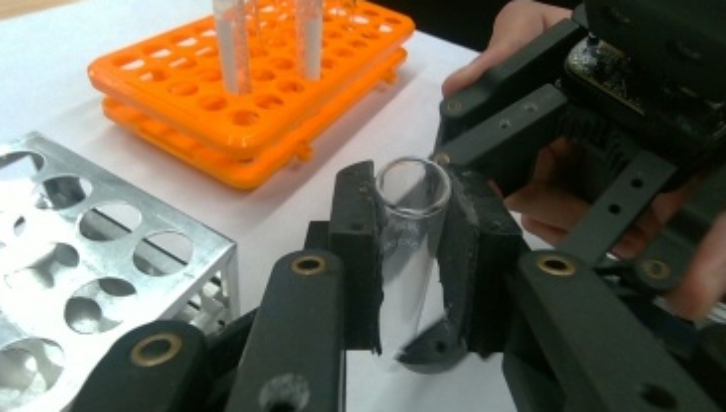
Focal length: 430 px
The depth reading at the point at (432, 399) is 197 mm.
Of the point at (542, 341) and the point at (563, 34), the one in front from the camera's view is the point at (542, 341).
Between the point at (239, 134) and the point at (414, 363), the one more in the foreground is the point at (414, 363).
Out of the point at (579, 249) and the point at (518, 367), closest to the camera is the point at (518, 367).
